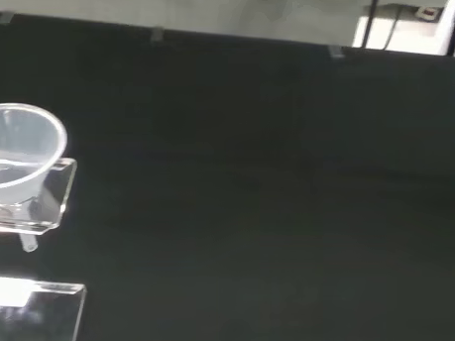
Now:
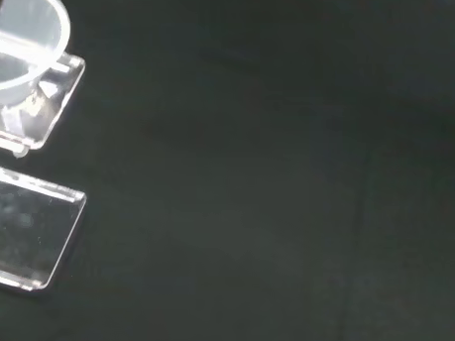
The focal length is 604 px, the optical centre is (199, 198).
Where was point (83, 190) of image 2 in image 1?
[82, 282]
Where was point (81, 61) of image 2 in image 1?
[74, 161]
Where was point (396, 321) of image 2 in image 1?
[374, 335]
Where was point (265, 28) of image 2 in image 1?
[204, 126]
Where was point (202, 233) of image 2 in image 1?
[192, 297]
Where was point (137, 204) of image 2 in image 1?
[130, 285]
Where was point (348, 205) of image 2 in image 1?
[309, 250]
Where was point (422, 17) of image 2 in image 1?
[329, 95]
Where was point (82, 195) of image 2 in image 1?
[82, 286]
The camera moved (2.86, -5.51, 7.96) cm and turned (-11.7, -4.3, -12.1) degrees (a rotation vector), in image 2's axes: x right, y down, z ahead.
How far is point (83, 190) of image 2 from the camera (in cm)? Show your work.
Same point in image 1: (82, 282)
Lens distortion: small
Without the rotation = (82, 282) rotated by (11.7, 4.3, 12.1) degrees = (127, 137)
Disparity in y = 137 - 190 = -53 px
Pixels from centre = 137 - 198 = -61 px
Depth = (focal length · move down - pixels from centre · move ahead) / disparity = (604 · (-5.51) - (-61) · 7.96) / (-53) = (-3328.04 - (-485.56)) / (-53) = -2842.48 / (-53) = 53.6 cm
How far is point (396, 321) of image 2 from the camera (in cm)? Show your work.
Same point in image 1: (374, 335)
Lens distortion: small
Without the rotation = (374, 335) rotated by (11.7, 4.3, 12.1) degrees = (398, 250)
Disparity in y = 250 - 321 = -71 px
Pixels from centre = 250 - 198 = 52 px
Depth = (focal length · move down - pixels from centre · move ahead) / disparity = (604 · (-5.51) - 52 · 7.96) / (-71) = (-3328.04 - 413.92) / (-71) = -3741.96 / (-71) = 52.7 cm
